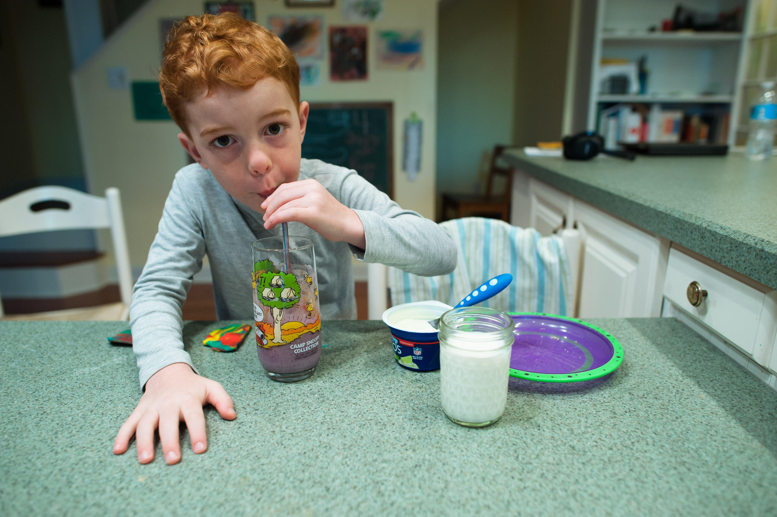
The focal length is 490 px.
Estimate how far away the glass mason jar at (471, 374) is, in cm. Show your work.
Edge pixels: (476, 306), (476, 426)
Actual span ≈ 12.1 cm
Apparent span = 426 − 306 = 120 px
Depth = focal length × actual span / apparent span = 490 × 12.1 / 120 = 49.4 cm
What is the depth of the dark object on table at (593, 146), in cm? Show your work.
Edge pixels: (563, 154), (634, 154)
Actual span ≈ 25.2 cm
Apparent span = 634 − 563 = 71 px
Depth = focal length × actual span / apparent span = 490 × 25.2 / 71 = 173.9 cm
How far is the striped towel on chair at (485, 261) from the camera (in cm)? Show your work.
Edge pixels: (388, 268), (570, 280)
Actual span ≈ 39.7 cm
Apparent span = √((570 − 388)² + (280 − 268)²) = 182 px
Depth = focal length × actual span / apparent span = 490 × 39.7 / 182 = 106.9 cm
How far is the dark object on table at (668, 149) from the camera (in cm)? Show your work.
Edge pixels: (624, 148), (728, 148)
Actual span ≈ 37.5 cm
Apparent span = 728 − 624 = 104 px
Depth = focal length × actual span / apparent span = 490 × 37.5 / 104 = 176.7 cm
